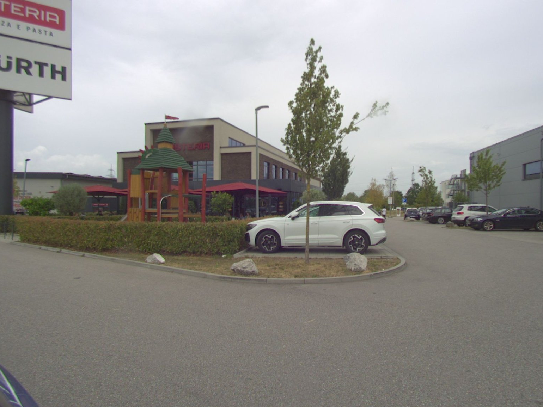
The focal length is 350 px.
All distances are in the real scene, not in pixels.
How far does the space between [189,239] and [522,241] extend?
13.4 m

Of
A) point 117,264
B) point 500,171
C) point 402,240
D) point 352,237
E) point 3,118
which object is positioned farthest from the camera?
point 3,118

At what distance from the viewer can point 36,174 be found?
43144 mm

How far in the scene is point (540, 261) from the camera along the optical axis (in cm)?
896

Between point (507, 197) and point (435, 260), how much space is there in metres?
23.0

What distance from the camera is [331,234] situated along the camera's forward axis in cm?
1121

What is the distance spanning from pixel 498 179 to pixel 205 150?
77.7 ft

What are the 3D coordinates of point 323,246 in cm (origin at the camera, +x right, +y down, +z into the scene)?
(170, 136, 1137)

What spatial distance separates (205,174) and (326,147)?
757cm

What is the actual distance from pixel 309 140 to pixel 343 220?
11.1ft

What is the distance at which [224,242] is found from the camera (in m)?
11.4

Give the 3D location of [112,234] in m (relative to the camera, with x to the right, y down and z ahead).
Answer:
(-5.23, 0.99, 11.80)

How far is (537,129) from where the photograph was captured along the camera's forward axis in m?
23.6

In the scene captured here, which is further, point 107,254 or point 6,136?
point 6,136

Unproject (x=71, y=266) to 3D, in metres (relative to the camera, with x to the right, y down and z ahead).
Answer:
(-5.44, 1.67, 9.78)

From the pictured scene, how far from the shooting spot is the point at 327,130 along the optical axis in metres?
8.63

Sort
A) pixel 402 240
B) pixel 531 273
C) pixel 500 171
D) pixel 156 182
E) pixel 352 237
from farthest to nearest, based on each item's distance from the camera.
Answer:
pixel 500 171 → pixel 156 182 → pixel 402 240 → pixel 352 237 → pixel 531 273

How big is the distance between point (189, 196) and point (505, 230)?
1909 centimetres

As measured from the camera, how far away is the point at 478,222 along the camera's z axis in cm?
2119

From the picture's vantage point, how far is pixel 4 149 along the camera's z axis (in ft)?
81.0

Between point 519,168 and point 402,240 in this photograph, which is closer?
point 402,240

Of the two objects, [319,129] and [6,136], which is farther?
[6,136]

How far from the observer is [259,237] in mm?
11586
